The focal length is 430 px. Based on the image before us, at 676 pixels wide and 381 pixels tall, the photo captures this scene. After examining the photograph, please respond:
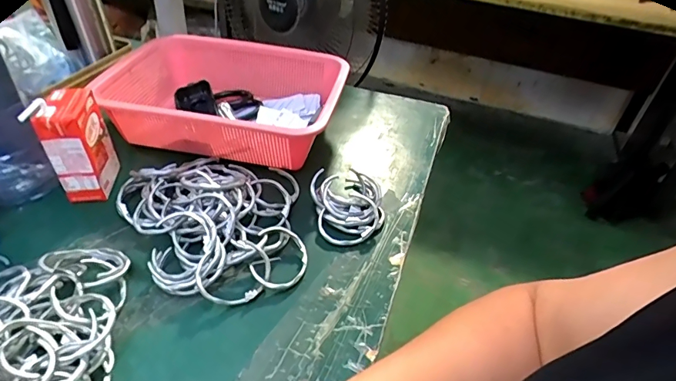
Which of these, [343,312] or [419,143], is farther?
[419,143]

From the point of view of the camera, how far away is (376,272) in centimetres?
43.2

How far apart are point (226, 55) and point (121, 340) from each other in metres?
0.448

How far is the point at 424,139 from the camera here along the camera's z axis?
2.026 feet

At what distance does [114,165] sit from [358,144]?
310 millimetres

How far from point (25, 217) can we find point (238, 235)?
0.766 ft

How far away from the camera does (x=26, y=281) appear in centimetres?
37.6

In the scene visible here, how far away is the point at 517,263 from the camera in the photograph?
1482 millimetres

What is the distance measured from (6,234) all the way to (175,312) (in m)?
0.213

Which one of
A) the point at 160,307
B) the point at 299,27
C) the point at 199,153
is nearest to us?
the point at 160,307

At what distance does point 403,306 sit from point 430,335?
3.185 feet

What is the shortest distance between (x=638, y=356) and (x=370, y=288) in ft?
0.825

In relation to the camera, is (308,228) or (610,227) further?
(610,227)

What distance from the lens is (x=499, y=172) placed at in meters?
1.869

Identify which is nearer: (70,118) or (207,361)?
(207,361)

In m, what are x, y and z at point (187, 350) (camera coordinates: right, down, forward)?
(-0.126, 0.134, 0.360)

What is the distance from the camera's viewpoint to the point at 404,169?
565 millimetres

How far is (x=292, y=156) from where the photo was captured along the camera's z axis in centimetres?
51.6

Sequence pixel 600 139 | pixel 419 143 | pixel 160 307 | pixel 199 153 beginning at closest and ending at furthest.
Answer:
pixel 160 307 < pixel 199 153 < pixel 419 143 < pixel 600 139

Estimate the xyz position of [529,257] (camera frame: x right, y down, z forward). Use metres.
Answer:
(0.662, 0.230, 1.482)

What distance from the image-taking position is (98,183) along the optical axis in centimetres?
47.1

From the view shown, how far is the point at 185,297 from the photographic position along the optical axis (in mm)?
397

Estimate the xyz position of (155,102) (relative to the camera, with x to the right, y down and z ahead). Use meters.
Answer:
(-0.267, -0.128, 0.628)
